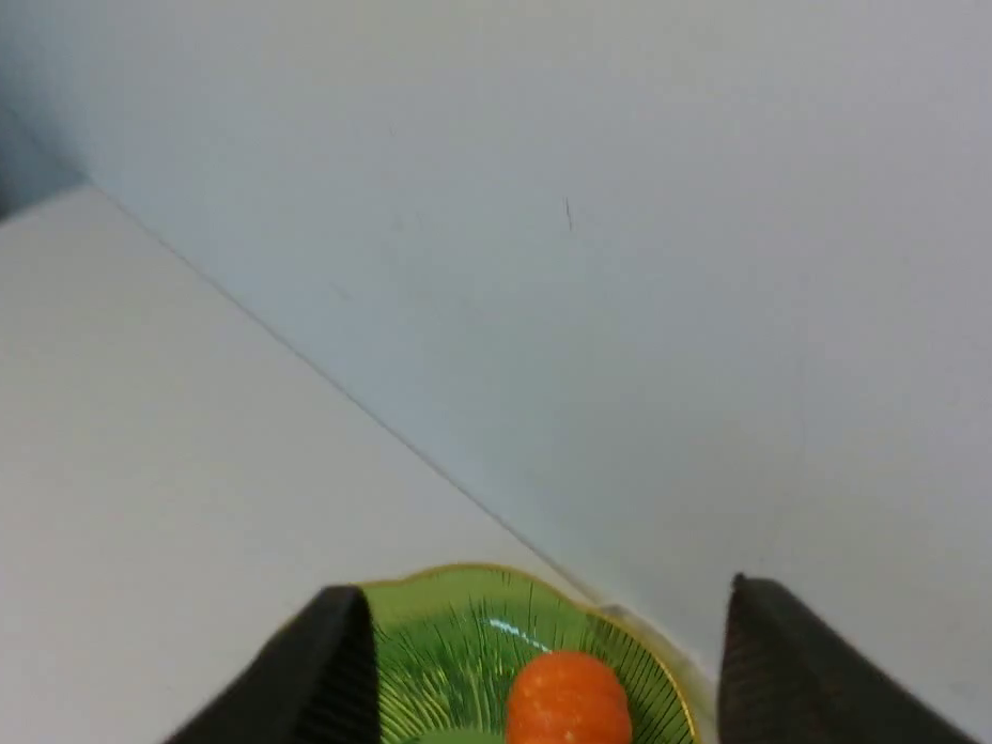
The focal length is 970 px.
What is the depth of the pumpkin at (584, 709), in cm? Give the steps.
Real size ≈ 5.3 cm
Edges: (508, 709), (628, 709)
Size in pixels = 628 - 508 = 120 px
Depth = focal length × real size / size in pixels = 970 × 5.3 / 120 = 42.8 cm
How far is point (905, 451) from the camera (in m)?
0.304
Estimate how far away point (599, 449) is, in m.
0.427
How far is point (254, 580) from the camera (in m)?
0.492
